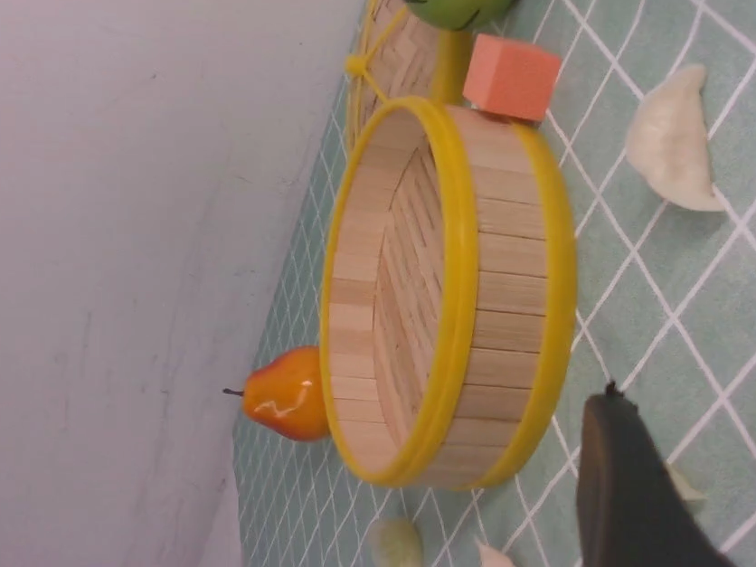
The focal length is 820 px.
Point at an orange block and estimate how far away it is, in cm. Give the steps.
Position in the image: (513, 70)
Opposite edges: (468, 68), (552, 89)
Size in the image = √((552 − 468)² + (89 − 68)²) = 87 px
True size ≈ 4.7 cm
Depth = focal length × true size / size in the image = 820 × 4.7 / 87 = 44.3 cm
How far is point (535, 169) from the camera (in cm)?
41.2
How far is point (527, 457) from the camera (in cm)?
41.8
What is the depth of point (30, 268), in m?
0.934
